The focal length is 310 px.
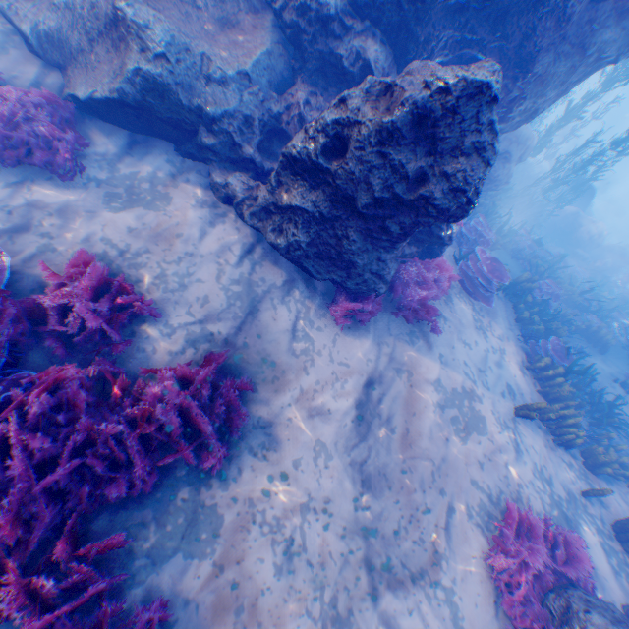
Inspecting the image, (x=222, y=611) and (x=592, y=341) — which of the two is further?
(x=592, y=341)

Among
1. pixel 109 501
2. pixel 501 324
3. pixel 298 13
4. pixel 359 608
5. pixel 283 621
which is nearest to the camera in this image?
pixel 109 501

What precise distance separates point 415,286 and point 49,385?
20.2 ft

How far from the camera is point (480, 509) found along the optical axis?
544 cm

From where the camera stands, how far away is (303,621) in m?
3.72

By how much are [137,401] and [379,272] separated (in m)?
4.26

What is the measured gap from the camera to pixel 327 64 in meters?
5.85

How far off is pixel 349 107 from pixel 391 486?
5627mm

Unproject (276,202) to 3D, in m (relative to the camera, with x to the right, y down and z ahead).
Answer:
(-0.60, -1.78, 5.01)

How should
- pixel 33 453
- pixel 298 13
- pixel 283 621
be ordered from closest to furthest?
pixel 33 453, pixel 283 621, pixel 298 13

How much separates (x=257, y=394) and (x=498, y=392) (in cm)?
572

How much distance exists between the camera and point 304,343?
562cm

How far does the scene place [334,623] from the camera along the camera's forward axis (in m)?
3.86

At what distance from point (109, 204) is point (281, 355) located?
4.00 m

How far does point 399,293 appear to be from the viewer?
6.38 m

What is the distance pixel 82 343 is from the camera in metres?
4.00

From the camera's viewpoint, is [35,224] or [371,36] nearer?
[35,224]

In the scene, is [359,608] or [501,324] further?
[501,324]

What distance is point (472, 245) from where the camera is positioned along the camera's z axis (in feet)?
32.7

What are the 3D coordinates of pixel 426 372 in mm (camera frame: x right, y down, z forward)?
(2243, 1176, 6324)

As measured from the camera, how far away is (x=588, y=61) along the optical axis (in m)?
6.23

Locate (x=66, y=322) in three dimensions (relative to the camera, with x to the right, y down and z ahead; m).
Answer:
(-3.04, 0.10, 3.85)

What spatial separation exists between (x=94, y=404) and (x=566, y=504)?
879 cm
